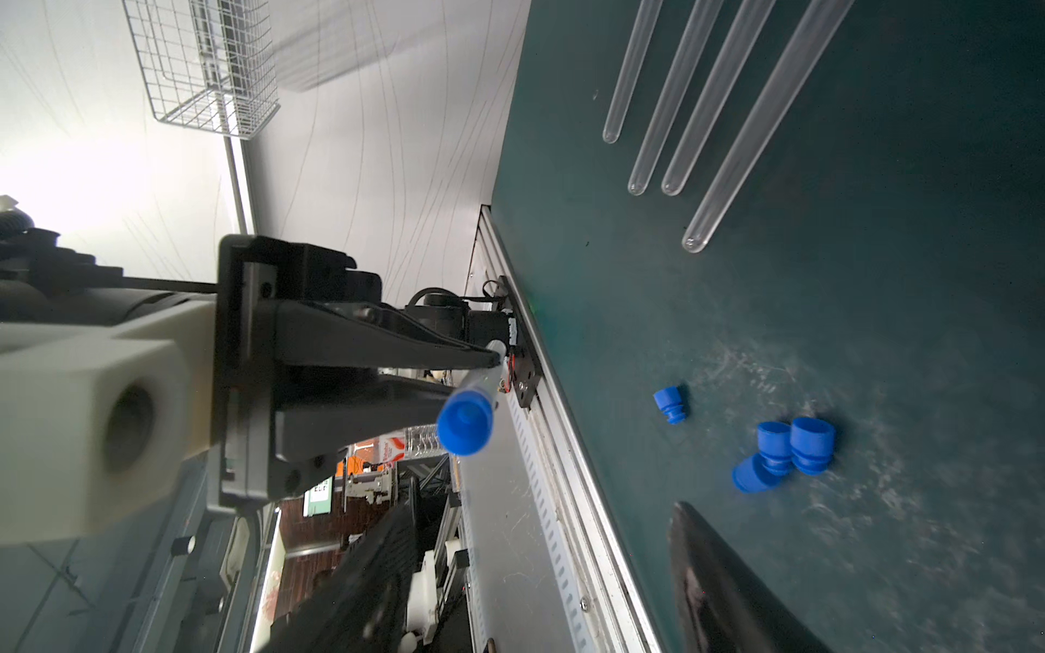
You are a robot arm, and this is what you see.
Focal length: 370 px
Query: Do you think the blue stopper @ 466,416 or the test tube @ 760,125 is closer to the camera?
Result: blue stopper
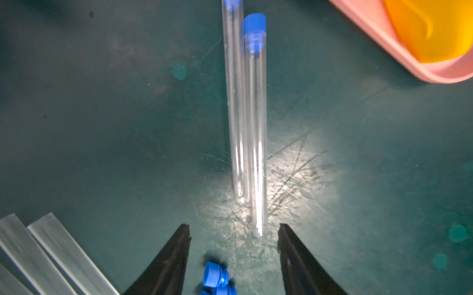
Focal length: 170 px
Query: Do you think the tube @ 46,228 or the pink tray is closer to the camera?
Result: pink tray
